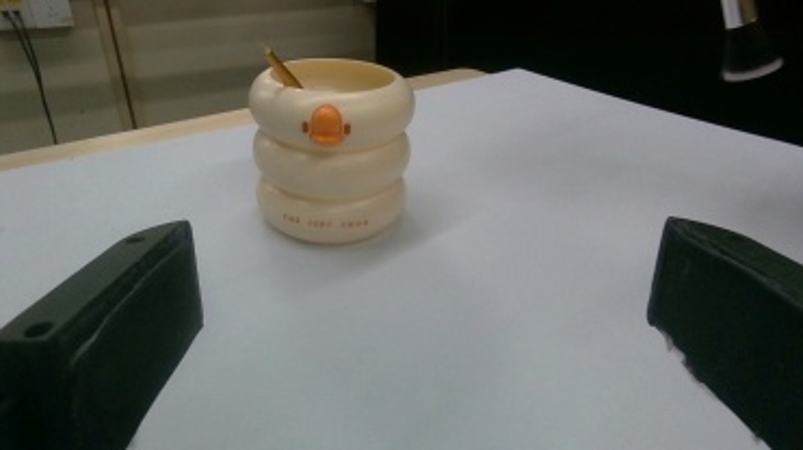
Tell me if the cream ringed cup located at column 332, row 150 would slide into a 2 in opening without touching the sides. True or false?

false

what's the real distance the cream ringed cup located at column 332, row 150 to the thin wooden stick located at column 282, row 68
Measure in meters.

0.052

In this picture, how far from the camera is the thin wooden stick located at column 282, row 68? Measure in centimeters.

25.7

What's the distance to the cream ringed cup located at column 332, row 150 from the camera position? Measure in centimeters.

26.4

